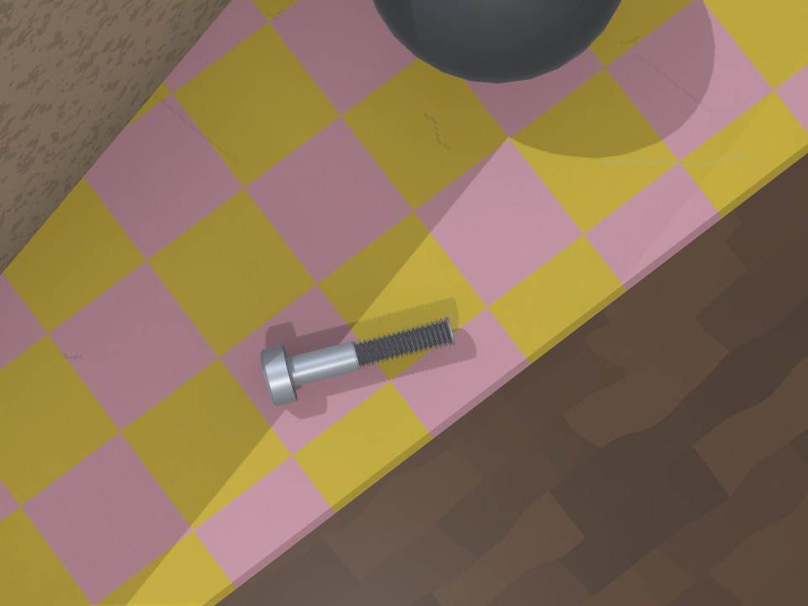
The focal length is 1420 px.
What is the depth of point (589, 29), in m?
0.338
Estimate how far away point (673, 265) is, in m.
1.017
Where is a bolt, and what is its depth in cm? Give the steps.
Location: (343, 358)
Endpoints: (265, 379), (451, 330)
Apparent size = √((451 − 265)² + (379 − 330)²) = 192 px
Actual size ≈ 4.9 cm
Depth = focal length × actual size / apparent size = 1420 × 4.9 / 192 = 36.2 cm
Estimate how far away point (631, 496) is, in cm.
100.3
